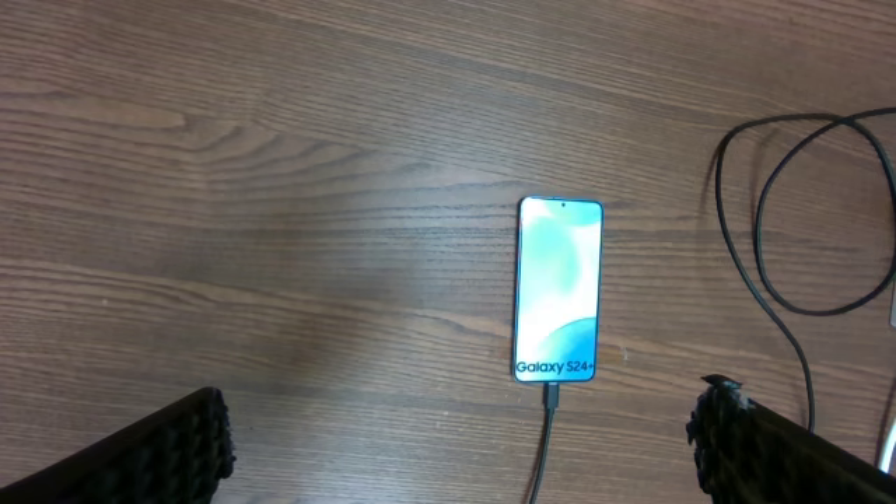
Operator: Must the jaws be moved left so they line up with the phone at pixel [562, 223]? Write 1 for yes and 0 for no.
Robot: 0
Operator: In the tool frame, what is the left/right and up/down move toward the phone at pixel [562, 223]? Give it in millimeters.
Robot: Right 96 millimeters / down 75 millimeters.
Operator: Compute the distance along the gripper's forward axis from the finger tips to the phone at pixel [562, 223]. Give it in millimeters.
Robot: Approx. 287 millimeters.
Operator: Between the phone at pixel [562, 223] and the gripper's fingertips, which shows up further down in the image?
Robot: The gripper's fingertips.
